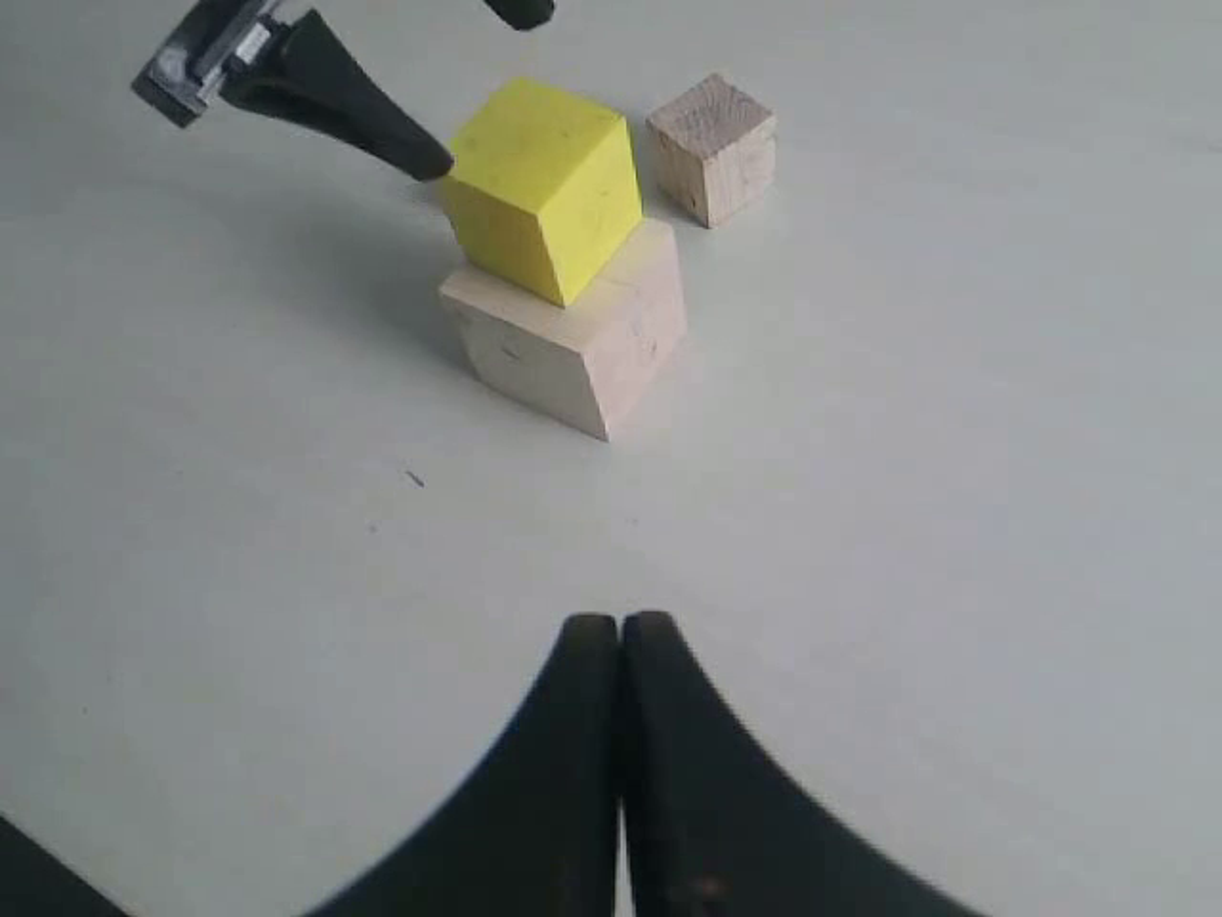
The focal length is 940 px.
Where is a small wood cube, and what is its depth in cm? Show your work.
Position in the image: (715, 134)
Endpoints: (667, 192), (756, 103)
Size in the image = √((756 − 667)² + (192 − 103)²) = 126 px
Physical size ≈ 6.8 cm
Depth = focal length × physical size / size in the image = 940 × 6.8 / 126 = 50.7 cm
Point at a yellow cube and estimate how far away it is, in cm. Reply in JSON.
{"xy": [541, 195], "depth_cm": 37.0}
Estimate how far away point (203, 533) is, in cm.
47.8
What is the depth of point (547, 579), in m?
0.432
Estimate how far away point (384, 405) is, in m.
0.501
